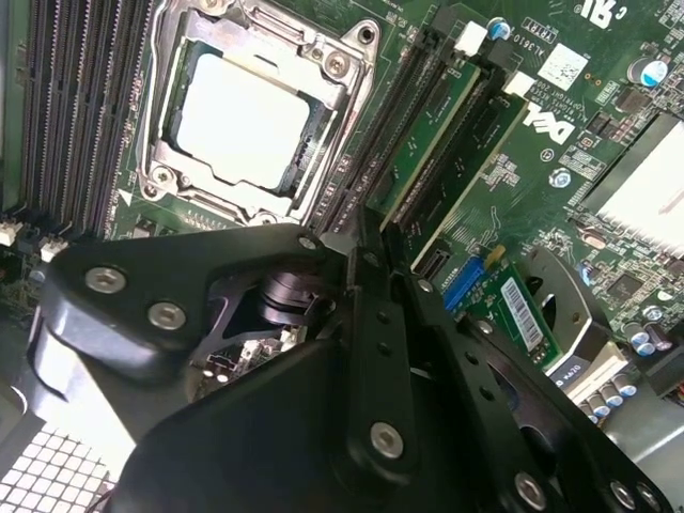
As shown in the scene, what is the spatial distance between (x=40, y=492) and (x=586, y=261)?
25.6 cm

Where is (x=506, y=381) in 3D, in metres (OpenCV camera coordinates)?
(0.043, 0.033, 0.108)

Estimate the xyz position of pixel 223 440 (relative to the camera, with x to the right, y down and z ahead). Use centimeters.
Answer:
(-1.7, 2.7, 6.1)

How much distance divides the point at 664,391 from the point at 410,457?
0.193 meters

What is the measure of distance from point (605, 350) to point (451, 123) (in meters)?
0.135

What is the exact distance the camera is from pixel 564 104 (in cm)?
15.3

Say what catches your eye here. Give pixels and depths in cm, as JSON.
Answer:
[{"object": "CPU socket", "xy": [251, 112], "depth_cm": 15.6}]

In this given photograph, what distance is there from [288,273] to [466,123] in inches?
3.61

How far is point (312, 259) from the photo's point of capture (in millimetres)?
116

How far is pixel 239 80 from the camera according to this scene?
150 millimetres

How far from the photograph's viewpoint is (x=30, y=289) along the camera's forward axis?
21.8 centimetres

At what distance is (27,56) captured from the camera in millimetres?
155

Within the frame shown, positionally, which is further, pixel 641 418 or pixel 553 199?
pixel 641 418

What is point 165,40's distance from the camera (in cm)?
14.7

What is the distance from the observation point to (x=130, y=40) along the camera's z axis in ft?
0.490

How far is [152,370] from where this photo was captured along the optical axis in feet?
0.229

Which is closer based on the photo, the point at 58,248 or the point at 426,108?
the point at 426,108

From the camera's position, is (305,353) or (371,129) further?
(371,129)
